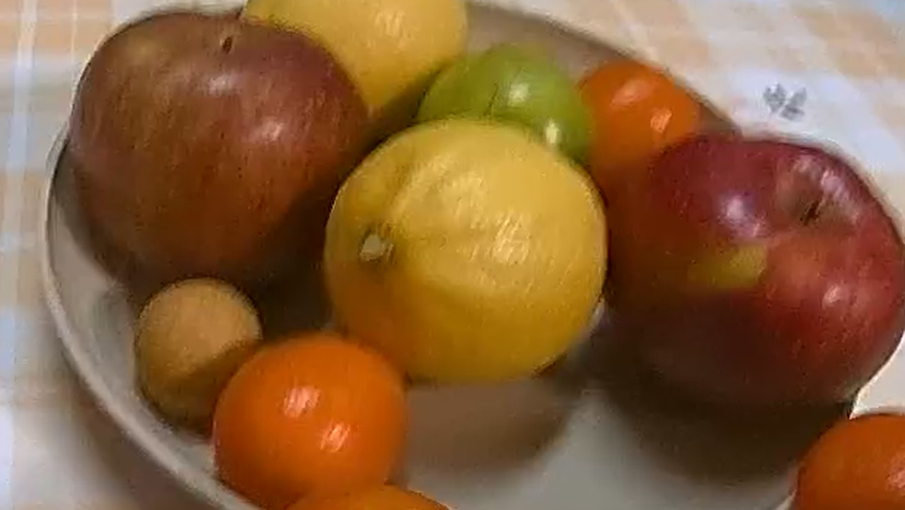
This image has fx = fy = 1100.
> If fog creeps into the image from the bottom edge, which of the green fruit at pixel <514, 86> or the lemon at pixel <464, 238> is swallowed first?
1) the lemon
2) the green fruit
1) the lemon
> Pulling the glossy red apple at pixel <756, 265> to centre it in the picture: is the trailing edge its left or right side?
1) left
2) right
2) right
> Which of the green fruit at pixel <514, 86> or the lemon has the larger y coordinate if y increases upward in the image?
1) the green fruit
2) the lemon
1) the green fruit
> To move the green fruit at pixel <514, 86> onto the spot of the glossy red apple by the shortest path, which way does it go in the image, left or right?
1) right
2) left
1) right
